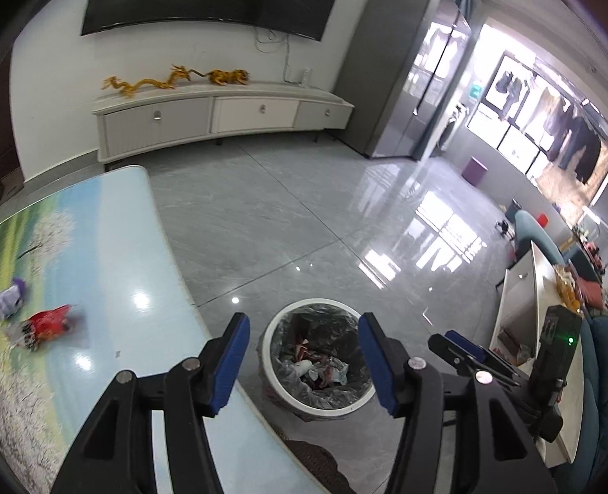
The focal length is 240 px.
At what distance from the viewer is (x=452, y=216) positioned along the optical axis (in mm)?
1729

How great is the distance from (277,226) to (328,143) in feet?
3.974

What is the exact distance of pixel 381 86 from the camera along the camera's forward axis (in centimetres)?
149.9

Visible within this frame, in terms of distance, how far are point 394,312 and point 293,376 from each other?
0.631 meters

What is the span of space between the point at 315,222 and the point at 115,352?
3.300 ft

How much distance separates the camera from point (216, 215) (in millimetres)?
963

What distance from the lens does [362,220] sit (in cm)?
123.7

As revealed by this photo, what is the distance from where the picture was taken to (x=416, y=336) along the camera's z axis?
2.710ft

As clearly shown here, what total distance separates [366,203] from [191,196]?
96.6 centimetres

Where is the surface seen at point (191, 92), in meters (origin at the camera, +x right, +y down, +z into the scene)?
(-0.562, -0.780, 0.921)

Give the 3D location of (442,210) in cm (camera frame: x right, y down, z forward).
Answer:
(114.4, -30.8, 173.5)

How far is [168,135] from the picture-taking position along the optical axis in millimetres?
1004

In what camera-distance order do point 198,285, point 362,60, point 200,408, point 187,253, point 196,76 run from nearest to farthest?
point 200,408
point 198,285
point 187,253
point 196,76
point 362,60

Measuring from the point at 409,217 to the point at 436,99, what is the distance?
149.5 cm

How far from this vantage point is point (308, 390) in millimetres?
367

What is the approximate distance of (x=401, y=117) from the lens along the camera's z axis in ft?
5.531

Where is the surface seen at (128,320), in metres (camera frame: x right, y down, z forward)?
(-0.176, 0.072, 0.185)

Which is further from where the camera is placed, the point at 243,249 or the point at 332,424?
the point at 243,249

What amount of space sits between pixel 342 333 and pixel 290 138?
5.354 ft

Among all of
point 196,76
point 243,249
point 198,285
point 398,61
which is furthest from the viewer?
point 398,61

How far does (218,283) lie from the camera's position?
29.77 inches

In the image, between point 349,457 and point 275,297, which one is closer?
point 349,457

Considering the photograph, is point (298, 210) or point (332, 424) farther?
point (298, 210)
